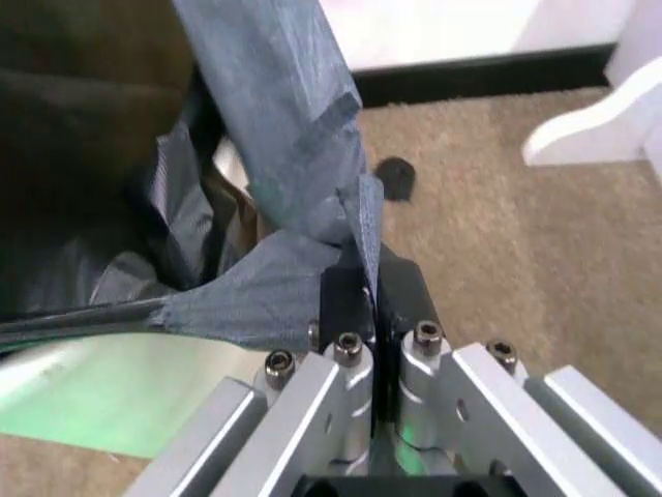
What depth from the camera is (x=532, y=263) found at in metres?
0.413

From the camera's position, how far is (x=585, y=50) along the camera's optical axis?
1.579 feet

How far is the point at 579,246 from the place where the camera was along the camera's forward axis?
41.4 cm

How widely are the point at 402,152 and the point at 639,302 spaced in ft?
1.033

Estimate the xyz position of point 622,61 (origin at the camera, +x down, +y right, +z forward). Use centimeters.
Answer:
(-19.8, 41.3, 46.7)

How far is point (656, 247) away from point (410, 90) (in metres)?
0.350

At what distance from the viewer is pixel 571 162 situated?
18.22 inches

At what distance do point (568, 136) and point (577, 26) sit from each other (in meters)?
0.122

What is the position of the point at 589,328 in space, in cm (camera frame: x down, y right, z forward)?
(6.6, 29.3, 37.2)

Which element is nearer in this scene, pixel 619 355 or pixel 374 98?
pixel 619 355

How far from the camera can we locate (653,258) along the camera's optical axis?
0.395 meters

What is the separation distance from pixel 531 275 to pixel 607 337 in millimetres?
88

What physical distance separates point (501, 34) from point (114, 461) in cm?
63.3

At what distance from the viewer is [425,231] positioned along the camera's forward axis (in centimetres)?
44.9

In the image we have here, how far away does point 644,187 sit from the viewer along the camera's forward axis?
434 millimetres

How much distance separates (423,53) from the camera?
0.493 meters

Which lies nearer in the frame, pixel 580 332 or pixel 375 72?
pixel 580 332

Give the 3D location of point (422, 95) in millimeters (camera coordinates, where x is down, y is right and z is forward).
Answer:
(-184, 151, 535)

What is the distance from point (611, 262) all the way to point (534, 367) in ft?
0.490

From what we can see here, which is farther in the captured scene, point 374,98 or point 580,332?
point 374,98

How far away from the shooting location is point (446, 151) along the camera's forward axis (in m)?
0.501
